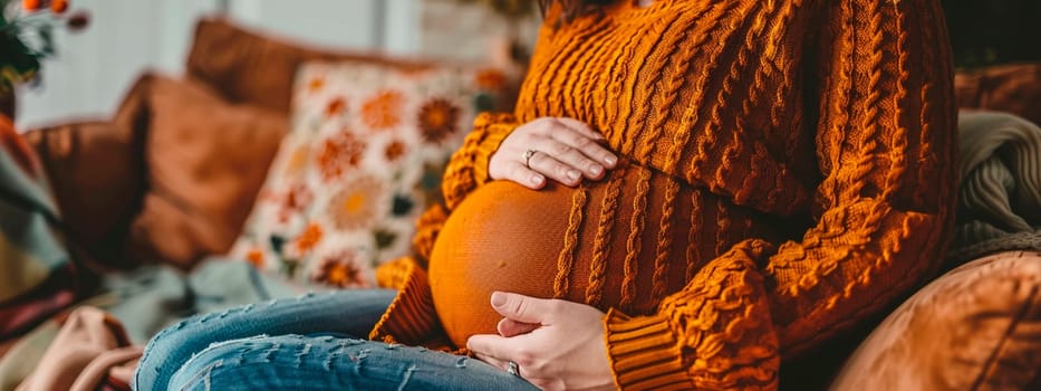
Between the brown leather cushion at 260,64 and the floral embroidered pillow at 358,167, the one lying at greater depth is the brown leather cushion.
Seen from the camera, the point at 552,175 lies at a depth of one hundred eighteen centimetres.
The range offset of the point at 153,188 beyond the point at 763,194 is ninety-five centimetres.
